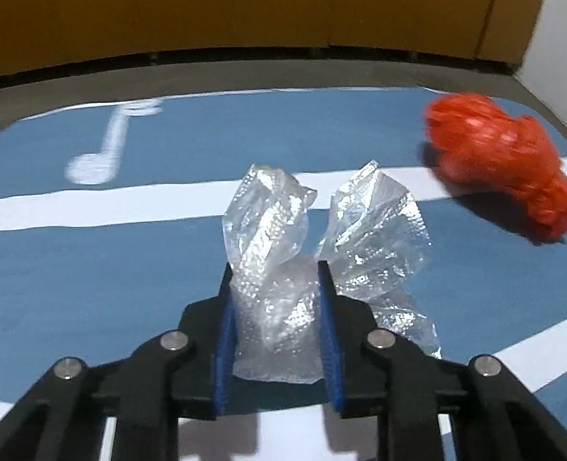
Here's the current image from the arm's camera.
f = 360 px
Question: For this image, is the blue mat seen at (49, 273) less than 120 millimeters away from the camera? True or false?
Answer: false

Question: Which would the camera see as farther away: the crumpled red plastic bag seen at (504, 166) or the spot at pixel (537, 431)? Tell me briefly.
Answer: The crumpled red plastic bag seen at (504, 166), by depth.

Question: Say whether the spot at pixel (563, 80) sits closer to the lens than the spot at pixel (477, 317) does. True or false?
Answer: false

